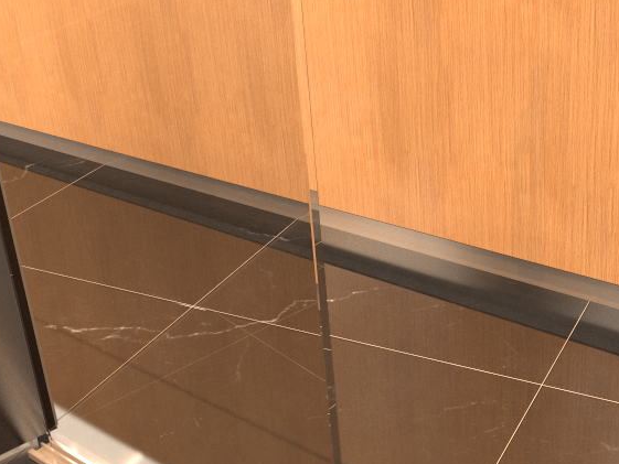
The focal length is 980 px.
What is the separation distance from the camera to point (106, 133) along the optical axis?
63.6 inches

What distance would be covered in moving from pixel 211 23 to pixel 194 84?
0.35 feet

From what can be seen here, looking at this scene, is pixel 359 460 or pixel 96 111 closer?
pixel 96 111

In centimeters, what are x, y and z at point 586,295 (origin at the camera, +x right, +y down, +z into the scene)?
(74, 17, 268)

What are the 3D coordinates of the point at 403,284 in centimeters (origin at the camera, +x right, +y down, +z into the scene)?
(27, 15, 284)

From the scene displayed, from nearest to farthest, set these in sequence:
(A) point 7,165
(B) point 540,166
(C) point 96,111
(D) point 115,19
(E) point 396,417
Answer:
(D) point 115,19 → (C) point 96,111 → (A) point 7,165 → (E) point 396,417 → (B) point 540,166

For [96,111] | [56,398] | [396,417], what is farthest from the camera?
[396,417]

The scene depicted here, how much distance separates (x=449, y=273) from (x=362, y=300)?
28cm

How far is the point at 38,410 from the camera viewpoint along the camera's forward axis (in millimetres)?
2203

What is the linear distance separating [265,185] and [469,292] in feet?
4.82

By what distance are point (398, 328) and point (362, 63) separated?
757 mm

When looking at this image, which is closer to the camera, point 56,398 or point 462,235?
point 56,398

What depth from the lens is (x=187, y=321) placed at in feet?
5.51

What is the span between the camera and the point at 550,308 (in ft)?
8.74

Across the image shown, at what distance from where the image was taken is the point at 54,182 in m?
1.78

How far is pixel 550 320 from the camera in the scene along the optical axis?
2612mm

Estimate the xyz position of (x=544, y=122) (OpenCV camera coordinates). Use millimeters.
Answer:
(585, -274, 2490)

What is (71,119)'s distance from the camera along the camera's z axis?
1668 mm

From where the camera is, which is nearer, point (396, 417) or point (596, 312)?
point (396, 417)

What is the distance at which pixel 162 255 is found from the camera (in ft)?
5.41

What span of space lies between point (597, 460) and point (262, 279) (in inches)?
39.2

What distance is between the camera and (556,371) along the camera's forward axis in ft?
7.89

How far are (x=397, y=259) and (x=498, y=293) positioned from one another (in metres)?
0.35
